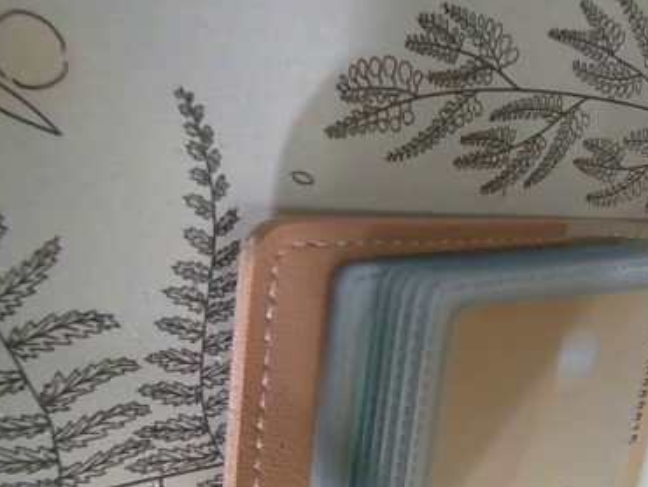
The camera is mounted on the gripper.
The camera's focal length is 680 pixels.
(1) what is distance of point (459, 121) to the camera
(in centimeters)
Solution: 10 cm.
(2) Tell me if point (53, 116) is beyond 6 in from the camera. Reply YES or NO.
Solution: NO.
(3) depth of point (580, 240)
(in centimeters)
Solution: 11 cm.
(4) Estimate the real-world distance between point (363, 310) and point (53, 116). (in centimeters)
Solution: 4 cm.
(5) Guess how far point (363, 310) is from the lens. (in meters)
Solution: 0.09 m.
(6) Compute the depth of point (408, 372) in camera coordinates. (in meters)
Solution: 0.09 m.
